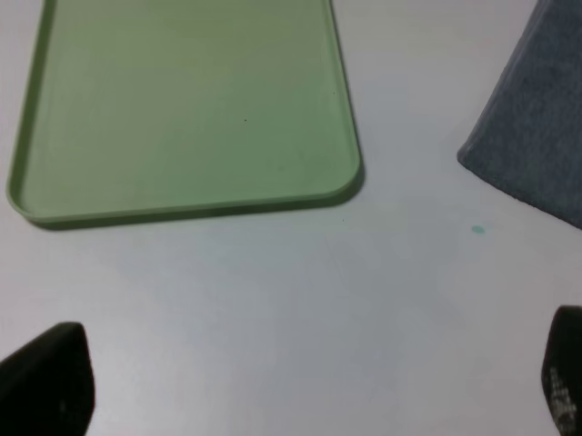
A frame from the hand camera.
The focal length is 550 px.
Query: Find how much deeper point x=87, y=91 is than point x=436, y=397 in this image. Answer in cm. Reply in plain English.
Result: Roughly 11.3 centimeters.
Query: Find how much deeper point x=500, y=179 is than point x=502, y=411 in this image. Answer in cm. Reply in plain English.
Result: Roughly 6.6 centimeters.
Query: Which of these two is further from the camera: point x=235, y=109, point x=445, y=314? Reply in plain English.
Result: It's point x=235, y=109.
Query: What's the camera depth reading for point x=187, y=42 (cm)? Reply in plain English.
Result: Depth: 46.0 centimeters.
